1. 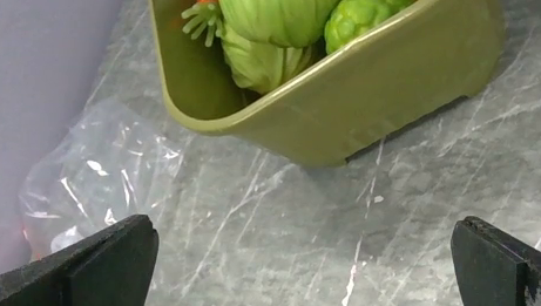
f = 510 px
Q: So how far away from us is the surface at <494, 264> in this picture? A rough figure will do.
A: 11 cm
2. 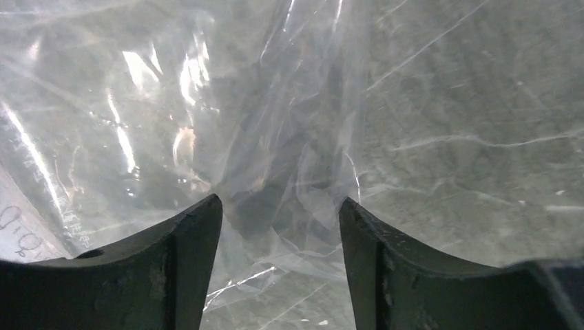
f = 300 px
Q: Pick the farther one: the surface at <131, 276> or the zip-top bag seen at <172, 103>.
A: the zip-top bag seen at <172, 103>
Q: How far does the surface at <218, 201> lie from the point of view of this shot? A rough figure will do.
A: 15 cm
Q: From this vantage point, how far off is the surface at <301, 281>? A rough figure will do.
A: 19 cm
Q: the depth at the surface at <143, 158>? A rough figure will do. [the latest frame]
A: 15 cm
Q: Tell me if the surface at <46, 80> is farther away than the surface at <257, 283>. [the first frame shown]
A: yes
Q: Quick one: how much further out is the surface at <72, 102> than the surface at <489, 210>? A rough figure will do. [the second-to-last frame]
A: 40 cm
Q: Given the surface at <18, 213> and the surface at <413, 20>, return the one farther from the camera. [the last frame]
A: the surface at <18, 213>
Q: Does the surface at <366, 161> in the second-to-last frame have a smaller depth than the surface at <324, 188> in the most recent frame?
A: no
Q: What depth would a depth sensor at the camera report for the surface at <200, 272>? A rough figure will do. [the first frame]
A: 56 cm
